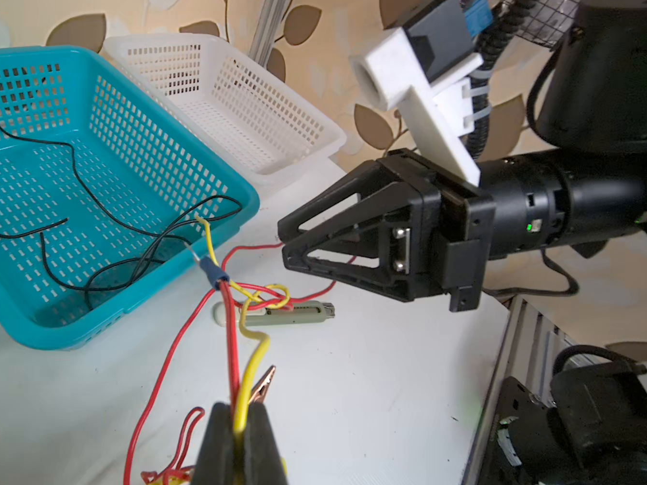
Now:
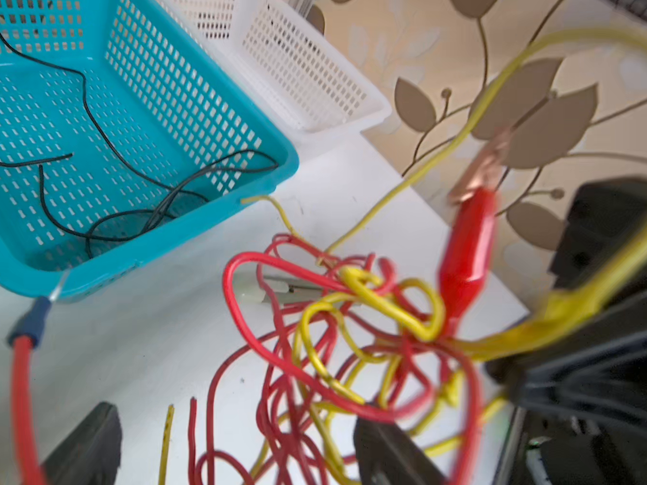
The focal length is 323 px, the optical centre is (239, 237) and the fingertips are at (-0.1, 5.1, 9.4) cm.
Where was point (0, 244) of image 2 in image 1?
[13, 306]
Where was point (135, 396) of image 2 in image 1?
[134, 421]
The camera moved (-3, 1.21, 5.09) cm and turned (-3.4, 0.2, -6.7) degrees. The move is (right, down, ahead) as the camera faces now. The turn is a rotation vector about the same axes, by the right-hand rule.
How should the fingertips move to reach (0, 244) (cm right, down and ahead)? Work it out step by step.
In image 1: (13, 306)
Lens distortion: small, but non-square pixels can throw off triangulation
Estimated depth ≈ 16.1 cm
Right of the camera = (x - centre x) × depth / focal length = (0 - 239) × 16.1 / 323 = -11.9 cm
Down from the camera = (y - centre y) × depth / focal length = (244 - 237) × 16.1 / 323 = 0.3 cm
From the fingertips = (right, down, depth) - fingertips = (-11.9, 0.3, 16.1) - (-0.1, 5.1, 9.4) = (-11.8, -4.8, 6.7) cm
Between the fingers? no
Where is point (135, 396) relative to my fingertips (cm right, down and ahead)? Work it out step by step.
In image 1: (134, 421)
Lens distortion: small, but non-square pixels can throw off triangulation
Estimated depth ≈ 24.4 cm
Right of the camera ≈ -7.9 cm
Down from the camera ≈ 11.2 cm
From the fingertips = (right, down, depth) - fingertips = (-7.9, 11.2, 24.4) - (-0.1, 5.1, 9.4) = (-7.8, 6.1, 15.0) cm
Between the fingers? no
